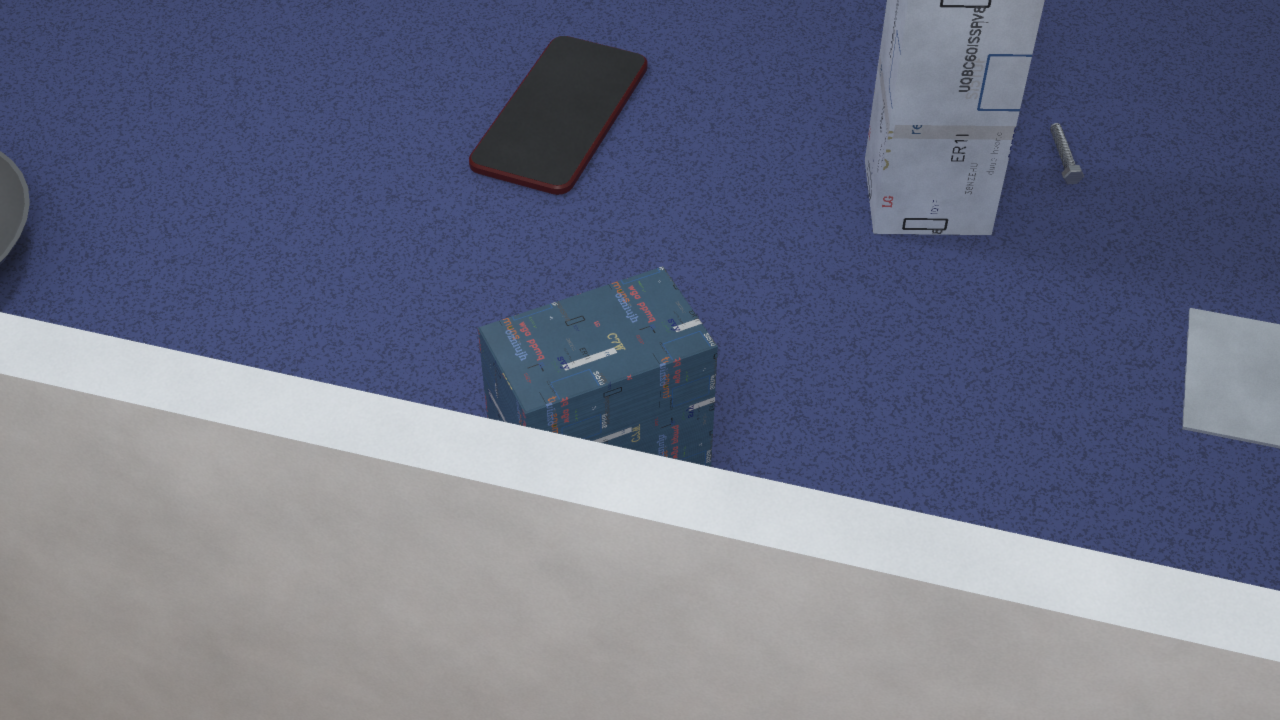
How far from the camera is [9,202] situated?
1.036 metres

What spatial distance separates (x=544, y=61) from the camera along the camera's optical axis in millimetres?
1155

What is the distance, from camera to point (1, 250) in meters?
1.012

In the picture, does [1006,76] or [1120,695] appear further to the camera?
[1006,76]

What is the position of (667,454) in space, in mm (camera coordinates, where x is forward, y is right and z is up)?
(801, 14, -47)

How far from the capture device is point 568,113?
3.663 feet

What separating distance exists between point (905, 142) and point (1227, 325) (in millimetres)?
228

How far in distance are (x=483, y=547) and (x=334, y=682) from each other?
0.110m

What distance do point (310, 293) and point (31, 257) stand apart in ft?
0.610

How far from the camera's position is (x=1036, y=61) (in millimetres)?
1170

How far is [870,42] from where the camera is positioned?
118.5 centimetres

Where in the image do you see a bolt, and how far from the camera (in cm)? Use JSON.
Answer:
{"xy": [1066, 156], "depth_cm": 108.5}

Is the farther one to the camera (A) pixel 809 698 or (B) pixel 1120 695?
(A) pixel 809 698

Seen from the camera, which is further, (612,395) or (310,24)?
(310,24)

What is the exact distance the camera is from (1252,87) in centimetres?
115.0

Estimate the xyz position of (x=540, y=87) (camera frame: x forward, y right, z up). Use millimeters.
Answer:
(1136, -70, 192)

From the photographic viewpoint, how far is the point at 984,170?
1.005m

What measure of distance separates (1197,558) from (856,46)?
47.7cm
